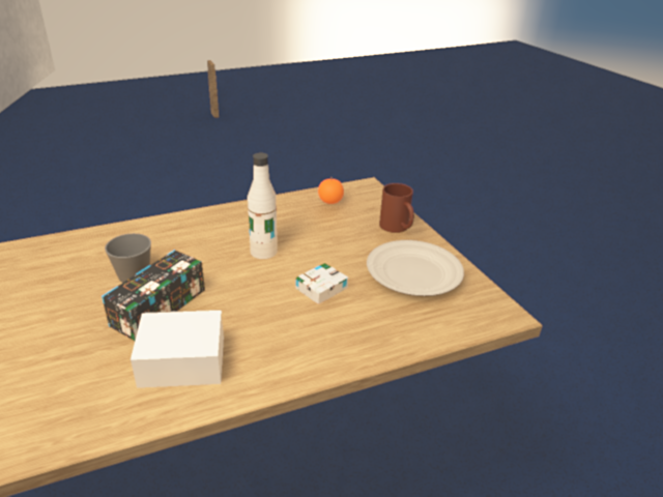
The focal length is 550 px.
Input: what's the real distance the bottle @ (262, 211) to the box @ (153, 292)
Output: 288 millimetres
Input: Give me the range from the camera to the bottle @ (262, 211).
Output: 1138 millimetres
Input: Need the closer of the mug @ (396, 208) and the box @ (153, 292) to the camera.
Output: the box
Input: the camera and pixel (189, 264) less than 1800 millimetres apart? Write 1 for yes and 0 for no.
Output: 1
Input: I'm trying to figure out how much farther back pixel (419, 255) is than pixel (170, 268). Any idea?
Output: 193 millimetres
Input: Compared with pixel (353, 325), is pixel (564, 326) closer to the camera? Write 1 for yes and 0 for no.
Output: 0
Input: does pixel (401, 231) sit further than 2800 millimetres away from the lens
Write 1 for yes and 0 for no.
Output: 0
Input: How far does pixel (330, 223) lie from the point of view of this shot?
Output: 1343 millimetres
